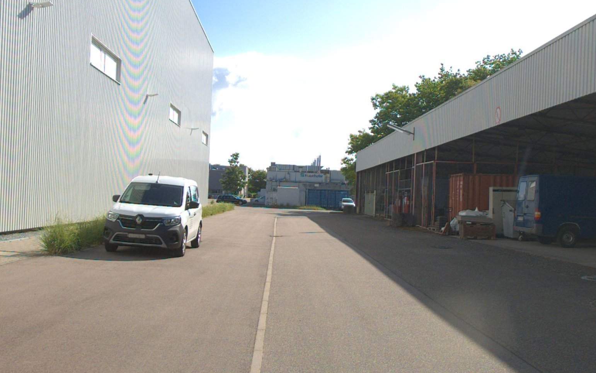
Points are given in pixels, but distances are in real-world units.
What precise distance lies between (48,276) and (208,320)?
3.81m

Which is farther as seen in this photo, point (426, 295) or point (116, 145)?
point (116, 145)

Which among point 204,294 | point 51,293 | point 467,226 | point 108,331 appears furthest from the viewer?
point 467,226

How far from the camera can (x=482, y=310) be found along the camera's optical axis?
8536mm

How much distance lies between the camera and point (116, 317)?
7.53 meters

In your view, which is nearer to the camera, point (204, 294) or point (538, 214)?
point (204, 294)

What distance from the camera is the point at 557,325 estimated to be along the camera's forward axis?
7.50 metres

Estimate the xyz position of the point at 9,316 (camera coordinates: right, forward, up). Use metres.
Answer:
(-3.25, 7.02, -1.40)

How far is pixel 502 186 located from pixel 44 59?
19499mm

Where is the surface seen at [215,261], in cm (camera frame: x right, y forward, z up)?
(-184, 1399, -160)

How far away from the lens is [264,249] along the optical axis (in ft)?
59.3

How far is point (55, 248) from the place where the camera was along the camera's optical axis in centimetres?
1299

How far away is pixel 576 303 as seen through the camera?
360 inches

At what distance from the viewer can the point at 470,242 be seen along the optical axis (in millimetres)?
21382

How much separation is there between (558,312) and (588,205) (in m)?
13.4

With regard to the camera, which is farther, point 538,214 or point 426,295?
point 538,214

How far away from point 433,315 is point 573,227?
14499mm

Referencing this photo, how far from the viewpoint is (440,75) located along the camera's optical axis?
72086mm

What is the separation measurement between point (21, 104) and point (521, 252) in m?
14.4

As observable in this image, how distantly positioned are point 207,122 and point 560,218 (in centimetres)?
4194

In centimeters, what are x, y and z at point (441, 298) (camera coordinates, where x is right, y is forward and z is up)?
(218, 947, -162)

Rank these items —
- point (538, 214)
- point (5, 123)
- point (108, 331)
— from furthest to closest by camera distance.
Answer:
point (538, 214)
point (5, 123)
point (108, 331)

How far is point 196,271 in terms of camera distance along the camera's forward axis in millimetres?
12050
